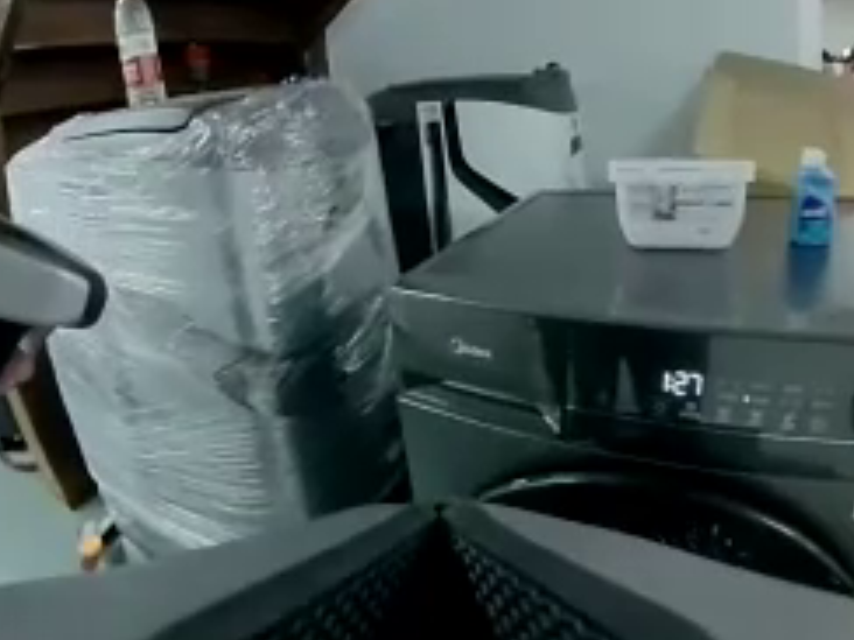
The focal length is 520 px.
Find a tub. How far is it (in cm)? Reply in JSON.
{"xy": [684, 204], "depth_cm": 57.1}
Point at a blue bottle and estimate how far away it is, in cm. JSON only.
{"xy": [817, 204], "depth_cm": 54.6}
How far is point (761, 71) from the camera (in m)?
1.422
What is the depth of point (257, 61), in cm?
199.9
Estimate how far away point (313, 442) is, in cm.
84.5
